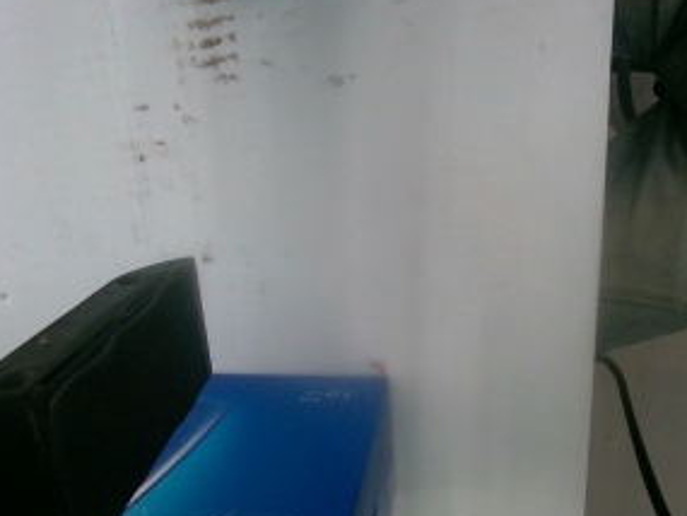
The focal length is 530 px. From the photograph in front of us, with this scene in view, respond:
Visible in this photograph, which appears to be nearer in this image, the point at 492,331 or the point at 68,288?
the point at 492,331

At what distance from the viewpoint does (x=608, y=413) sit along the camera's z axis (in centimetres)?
99.4

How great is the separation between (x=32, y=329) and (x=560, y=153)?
38.4 centimetres

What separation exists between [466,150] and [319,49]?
0.353ft

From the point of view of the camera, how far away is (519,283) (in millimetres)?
330

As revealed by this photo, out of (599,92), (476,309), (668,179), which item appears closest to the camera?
(599,92)

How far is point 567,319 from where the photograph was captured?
33.0cm

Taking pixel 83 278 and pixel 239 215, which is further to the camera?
pixel 83 278

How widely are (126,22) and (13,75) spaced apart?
84 millimetres

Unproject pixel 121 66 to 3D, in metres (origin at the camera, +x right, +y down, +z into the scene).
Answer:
(-0.136, -0.119, 0.344)

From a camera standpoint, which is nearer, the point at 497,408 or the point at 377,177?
the point at 377,177

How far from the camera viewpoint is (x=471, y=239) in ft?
1.078

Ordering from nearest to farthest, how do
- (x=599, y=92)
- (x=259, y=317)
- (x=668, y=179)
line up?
1. (x=599, y=92)
2. (x=259, y=317)
3. (x=668, y=179)

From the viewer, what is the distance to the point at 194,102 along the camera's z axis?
34.1 cm

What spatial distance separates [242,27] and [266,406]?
0.232 metres

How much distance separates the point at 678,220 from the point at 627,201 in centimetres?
4.4

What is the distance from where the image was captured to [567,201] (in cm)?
31.2

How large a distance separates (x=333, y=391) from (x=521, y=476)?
15.2cm

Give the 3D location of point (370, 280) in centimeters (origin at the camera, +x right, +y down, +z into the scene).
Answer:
(1.8, 1.5, 34.8)

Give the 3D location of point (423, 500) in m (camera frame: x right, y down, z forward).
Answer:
(0.059, 0.179, 0.381)

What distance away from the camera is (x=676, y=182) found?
41.5 centimetres

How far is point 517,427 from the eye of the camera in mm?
354

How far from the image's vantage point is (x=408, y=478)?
379 mm
